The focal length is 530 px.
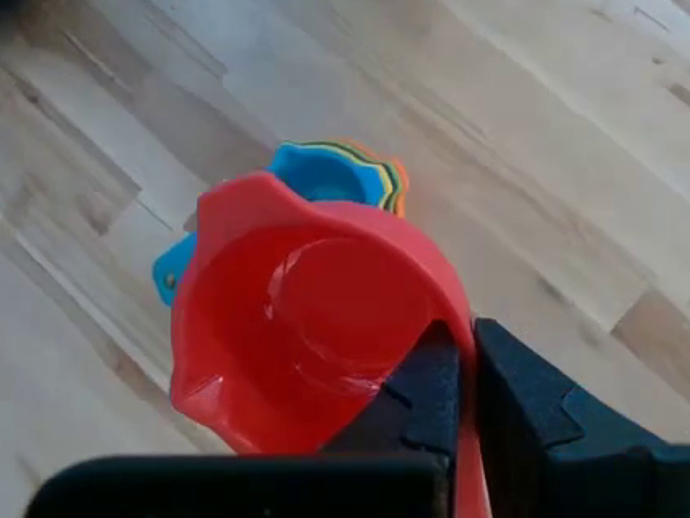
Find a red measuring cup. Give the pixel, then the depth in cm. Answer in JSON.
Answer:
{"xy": [300, 324], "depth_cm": 13.3}

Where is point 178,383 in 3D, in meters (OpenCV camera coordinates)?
(-0.035, 0.026, 0.118)

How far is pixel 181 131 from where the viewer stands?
1.224 feet

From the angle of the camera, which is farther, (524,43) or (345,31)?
(345,31)

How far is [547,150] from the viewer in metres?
0.310

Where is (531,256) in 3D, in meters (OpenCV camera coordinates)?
(0.114, -0.001, 0.310)

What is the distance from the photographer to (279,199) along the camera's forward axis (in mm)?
99

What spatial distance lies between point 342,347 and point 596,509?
0.293 ft

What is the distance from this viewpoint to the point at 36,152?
401 millimetres

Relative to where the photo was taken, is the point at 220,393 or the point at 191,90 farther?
the point at 191,90

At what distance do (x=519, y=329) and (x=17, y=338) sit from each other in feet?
1.126

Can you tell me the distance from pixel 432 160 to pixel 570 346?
0.142 metres

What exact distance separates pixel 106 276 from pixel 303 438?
0.990 ft

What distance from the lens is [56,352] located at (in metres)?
0.389

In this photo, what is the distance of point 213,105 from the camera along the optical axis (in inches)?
14.48

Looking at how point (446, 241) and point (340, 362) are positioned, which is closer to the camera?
point (340, 362)

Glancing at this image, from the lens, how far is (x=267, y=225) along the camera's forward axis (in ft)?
0.337

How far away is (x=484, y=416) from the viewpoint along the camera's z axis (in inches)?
3.35
